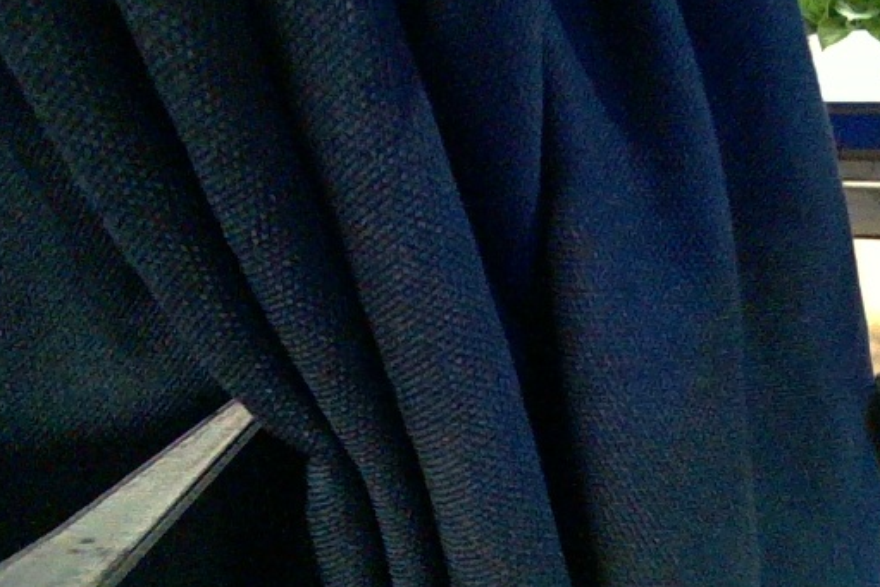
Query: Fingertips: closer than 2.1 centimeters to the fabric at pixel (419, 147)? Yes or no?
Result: No.
